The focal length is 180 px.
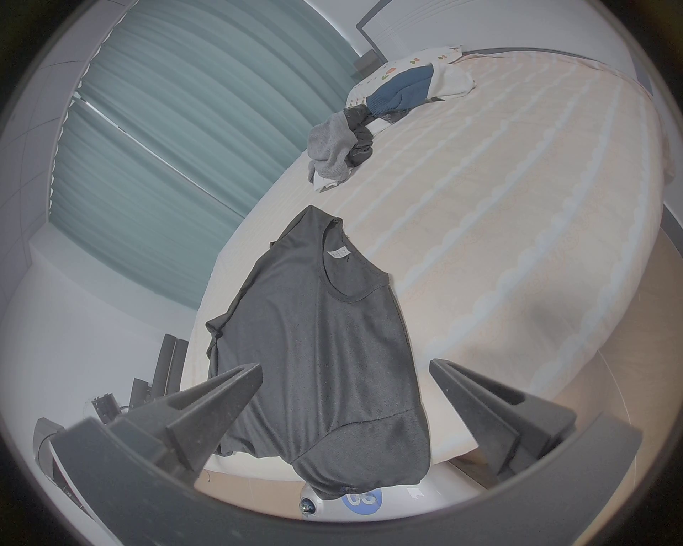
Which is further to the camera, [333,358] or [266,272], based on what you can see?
[266,272]

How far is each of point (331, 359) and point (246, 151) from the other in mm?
1658

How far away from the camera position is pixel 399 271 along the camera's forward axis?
0.683 feet

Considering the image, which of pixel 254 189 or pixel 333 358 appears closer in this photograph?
pixel 333 358

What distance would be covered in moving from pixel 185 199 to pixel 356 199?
5.848ft

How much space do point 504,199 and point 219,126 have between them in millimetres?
1759

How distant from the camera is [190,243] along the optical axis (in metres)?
1.547

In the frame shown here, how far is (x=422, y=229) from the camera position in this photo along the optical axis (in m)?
0.211

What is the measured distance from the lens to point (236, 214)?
1.526m

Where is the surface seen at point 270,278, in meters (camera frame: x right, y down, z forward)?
(-0.161, 0.011, 0.407)

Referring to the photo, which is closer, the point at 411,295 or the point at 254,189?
the point at 411,295

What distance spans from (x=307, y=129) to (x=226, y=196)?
2.940ft

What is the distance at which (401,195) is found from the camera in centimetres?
26.4

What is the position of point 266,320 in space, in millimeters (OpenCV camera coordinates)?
(-145, 91, 339)

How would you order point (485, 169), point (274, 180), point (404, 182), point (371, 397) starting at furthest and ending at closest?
1. point (274, 180)
2. point (404, 182)
3. point (485, 169)
4. point (371, 397)

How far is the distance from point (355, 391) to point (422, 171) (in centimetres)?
31.8

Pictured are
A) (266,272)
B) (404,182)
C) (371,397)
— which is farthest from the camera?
(266,272)

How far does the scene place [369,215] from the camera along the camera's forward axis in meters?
0.292

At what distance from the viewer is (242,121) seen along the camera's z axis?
1.050 metres

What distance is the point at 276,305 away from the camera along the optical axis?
1.106 ft

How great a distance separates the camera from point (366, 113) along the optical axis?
430 mm

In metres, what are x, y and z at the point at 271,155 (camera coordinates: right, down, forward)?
(-0.565, -0.965, 1.293)

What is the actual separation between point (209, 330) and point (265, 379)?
0.380m
